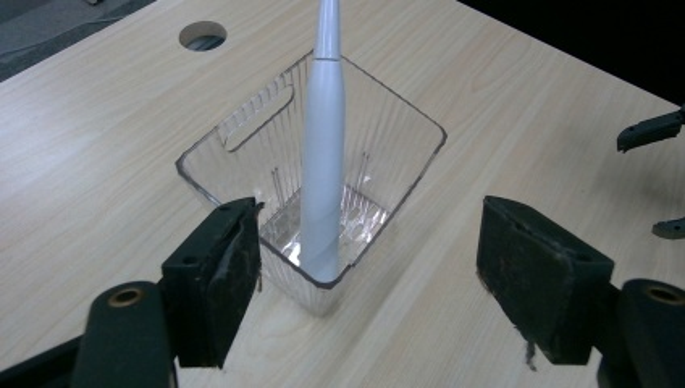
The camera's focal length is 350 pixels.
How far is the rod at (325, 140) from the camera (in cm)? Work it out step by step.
True size ≈ 2.3 cm
Edges: (302, 140), (343, 141)
Size in the image = √((343 - 302)² + (141 - 140)²) = 41 px
Depth = focal length · true size / size in the image = 350 · 2.3 / 41 = 19.6 cm
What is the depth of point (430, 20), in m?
0.41
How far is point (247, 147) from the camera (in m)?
0.19
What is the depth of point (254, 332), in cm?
23.2
